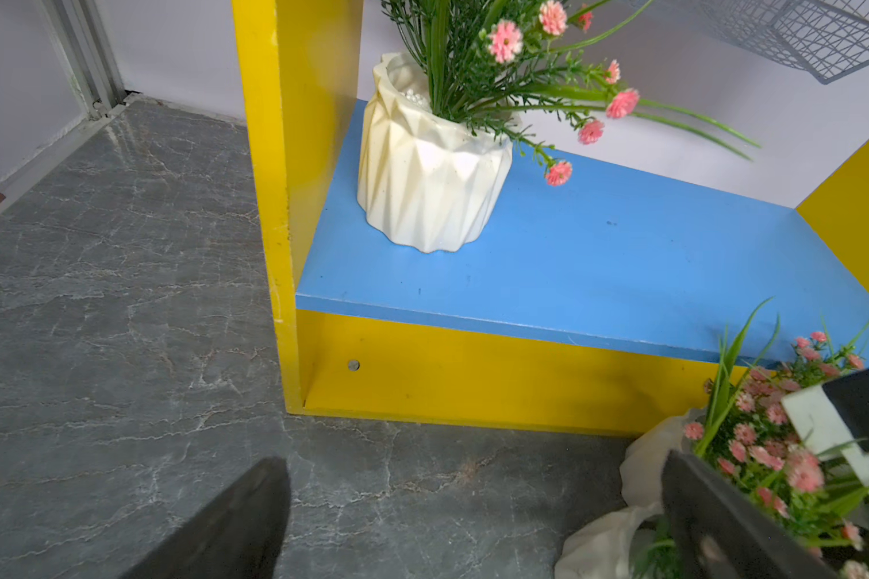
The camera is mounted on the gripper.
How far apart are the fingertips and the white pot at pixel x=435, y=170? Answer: 14.2 centimetres
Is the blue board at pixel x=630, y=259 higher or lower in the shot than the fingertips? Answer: higher
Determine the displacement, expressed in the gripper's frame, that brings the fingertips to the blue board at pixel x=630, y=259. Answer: 12.4 centimetres right; 4.5 centimetres down; 20.2 centimetres forward
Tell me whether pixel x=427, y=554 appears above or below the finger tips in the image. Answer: below
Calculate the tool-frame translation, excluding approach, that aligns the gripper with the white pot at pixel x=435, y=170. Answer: 1.7 centimetres left; 3.6 centimetres up
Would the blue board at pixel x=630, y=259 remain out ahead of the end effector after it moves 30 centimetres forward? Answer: no
